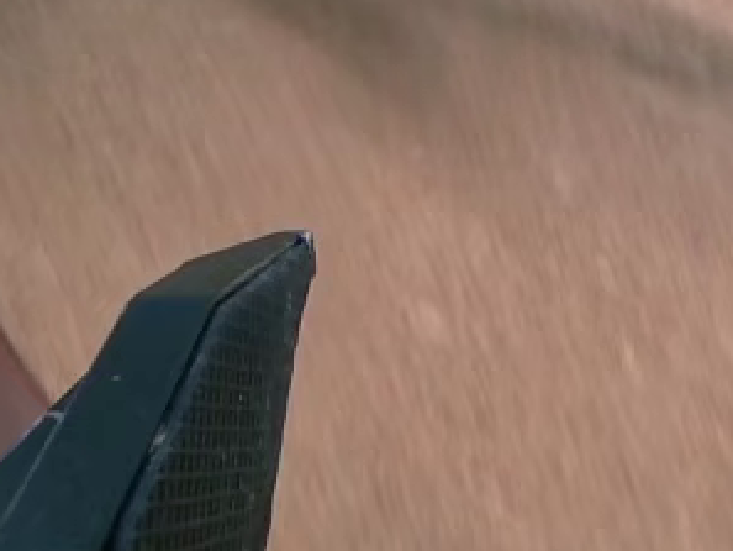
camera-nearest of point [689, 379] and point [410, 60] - point [689, 379]
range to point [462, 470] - 7 inches
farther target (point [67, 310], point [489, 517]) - point [67, 310]
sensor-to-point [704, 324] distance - 8 inches
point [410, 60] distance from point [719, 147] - 3 inches
